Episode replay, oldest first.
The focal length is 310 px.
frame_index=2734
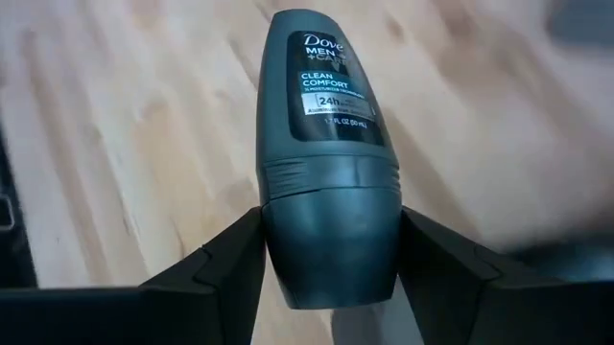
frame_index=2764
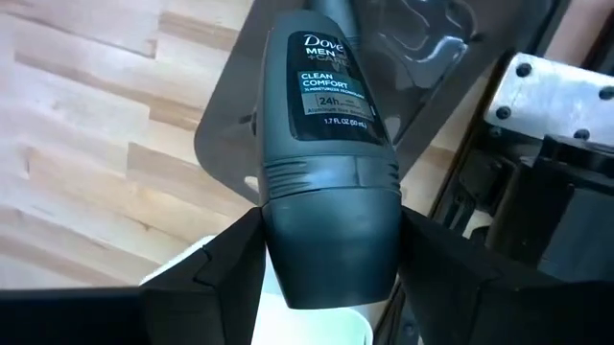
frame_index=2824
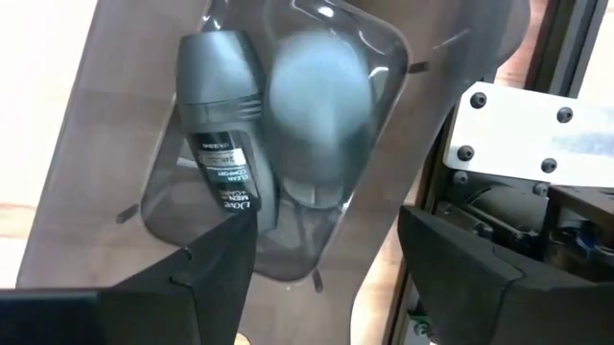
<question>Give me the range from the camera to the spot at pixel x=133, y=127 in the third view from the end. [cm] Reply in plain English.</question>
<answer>32.7 cm or so.</answer>
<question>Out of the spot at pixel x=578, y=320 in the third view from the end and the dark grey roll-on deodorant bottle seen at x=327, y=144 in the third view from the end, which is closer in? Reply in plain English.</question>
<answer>It looks like the spot at pixel x=578, y=320 in the third view from the end is nearer.</answer>
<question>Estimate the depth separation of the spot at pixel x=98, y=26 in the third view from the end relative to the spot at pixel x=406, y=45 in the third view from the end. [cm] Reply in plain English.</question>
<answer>Something like 12.7 cm.</answer>
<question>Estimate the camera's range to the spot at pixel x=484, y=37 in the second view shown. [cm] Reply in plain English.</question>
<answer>Roughly 22.7 cm.</answer>
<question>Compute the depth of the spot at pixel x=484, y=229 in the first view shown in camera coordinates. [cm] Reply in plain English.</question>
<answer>I'd estimate 20.8 cm.</answer>
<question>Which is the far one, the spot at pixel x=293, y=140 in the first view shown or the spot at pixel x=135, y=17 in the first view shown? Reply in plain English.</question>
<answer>The farther one is the spot at pixel x=135, y=17 in the first view shown.</answer>
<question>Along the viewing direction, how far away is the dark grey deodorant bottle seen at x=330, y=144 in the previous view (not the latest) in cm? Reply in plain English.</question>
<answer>Roughly 9.0 cm from the viewpoint.</answer>
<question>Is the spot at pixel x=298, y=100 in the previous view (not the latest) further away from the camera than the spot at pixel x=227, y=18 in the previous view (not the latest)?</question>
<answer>No</answer>
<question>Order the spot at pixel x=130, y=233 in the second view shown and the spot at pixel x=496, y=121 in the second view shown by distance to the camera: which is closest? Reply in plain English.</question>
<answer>That's the spot at pixel x=496, y=121 in the second view shown.</answer>
